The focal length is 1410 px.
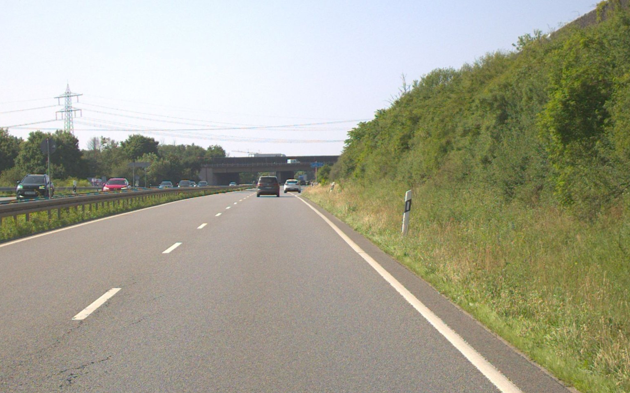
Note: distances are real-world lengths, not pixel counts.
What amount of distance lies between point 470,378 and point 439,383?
311 mm

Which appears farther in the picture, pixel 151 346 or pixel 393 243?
pixel 393 243

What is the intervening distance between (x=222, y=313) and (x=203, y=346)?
9.22 feet

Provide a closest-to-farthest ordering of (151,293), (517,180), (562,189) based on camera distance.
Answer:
(151,293) → (562,189) → (517,180)

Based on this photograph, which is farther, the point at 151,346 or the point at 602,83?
the point at 602,83

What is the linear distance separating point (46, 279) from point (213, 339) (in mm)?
7536

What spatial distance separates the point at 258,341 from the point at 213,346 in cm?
54

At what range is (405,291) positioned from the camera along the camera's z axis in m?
17.7

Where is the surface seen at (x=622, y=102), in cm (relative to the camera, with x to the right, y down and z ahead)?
(587, -178, 2701)

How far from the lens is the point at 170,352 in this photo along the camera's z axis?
11.7 meters

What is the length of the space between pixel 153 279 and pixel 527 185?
17998 millimetres

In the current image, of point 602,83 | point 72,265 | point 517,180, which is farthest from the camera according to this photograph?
point 517,180

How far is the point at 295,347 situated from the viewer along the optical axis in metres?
12.1

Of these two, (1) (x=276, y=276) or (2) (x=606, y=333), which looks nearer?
(2) (x=606, y=333)

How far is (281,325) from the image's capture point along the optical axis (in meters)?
13.9

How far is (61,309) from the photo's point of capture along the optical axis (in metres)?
15.1

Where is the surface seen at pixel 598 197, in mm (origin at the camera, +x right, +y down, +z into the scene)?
(4943, 15, 24663)

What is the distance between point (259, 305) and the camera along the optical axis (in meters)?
16.1

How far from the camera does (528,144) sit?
37.8 m

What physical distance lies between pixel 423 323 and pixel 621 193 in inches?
443

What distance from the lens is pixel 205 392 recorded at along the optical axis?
955 centimetres

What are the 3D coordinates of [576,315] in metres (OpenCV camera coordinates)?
(2.22, 1.01, 12.02)

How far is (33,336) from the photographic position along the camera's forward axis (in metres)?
12.9
